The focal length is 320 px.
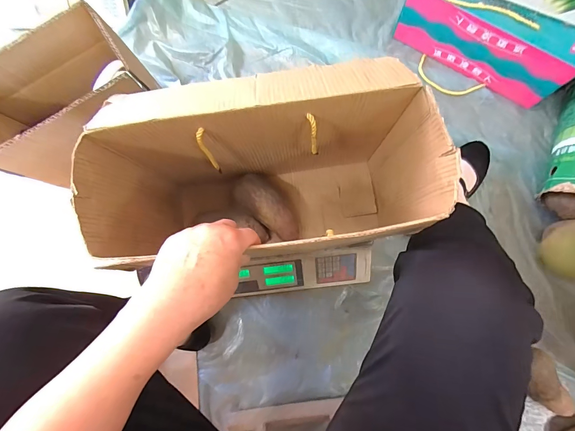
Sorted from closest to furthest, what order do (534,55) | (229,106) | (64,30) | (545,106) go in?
(229,106) < (64,30) < (534,55) < (545,106)

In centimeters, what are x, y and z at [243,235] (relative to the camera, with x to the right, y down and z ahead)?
(-4.0, 1.9, 29.3)

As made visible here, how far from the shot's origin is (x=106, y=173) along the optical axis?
1.218ft

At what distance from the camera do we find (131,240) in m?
0.395

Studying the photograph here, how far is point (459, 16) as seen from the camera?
594 millimetres

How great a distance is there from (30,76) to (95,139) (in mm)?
384

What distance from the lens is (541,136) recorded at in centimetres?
68.3

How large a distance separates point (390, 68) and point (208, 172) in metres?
0.334

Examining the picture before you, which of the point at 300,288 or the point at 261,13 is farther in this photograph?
the point at 261,13

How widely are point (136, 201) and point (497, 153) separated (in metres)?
0.714

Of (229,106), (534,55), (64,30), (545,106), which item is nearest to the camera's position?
(229,106)

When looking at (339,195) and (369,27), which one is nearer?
(339,195)

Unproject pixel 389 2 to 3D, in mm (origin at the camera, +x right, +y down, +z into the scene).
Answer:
(240, -500, 751)

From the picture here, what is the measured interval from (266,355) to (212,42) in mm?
709

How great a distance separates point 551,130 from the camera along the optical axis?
2.228 feet

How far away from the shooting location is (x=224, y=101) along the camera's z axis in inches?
13.15

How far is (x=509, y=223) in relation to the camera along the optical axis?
0.672 metres

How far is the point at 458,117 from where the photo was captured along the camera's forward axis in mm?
695

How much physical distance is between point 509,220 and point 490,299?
50.6cm

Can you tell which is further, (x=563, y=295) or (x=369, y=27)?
(x=369, y=27)

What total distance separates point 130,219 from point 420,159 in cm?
35.9

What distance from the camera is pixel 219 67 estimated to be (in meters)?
0.742

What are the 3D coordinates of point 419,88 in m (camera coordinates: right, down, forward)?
(0.132, -0.128, 0.320)
